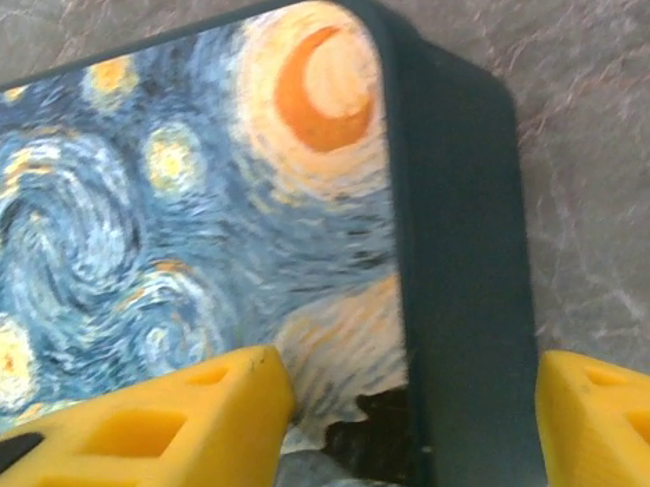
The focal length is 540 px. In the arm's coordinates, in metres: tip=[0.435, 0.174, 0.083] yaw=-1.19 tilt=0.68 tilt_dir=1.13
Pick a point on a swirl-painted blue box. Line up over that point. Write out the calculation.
Swirl-painted blue box: pixel (285, 173)
Where the gripper would land: (408, 376)
Offset right in the image ~ -0.016 m
Offset up in the image ~ 0.035 m
Image right, in the arm's axes = (cos(yaw), sin(yaw)) = (cos(-1.19), sin(-1.19)) = (0.372, -0.928)
Image up, in the arm's axes = (-sin(yaw), cos(yaw)) = (0.928, 0.372)
Move = offset right * image right + offset up * image up = -0.016 * (0.372, -0.928) + 0.035 * (0.928, 0.372) = (0.027, 0.028) m
Target = tip + move = (0.435, 0.174) + (0.027, 0.028) = (0.462, 0.202) m
Distance to move = sqrt(0.027**2 + 0.028**2) = 0.039 m
Lined up to begin with (within 0.02 m)? 0.039 >= 0.02, so no
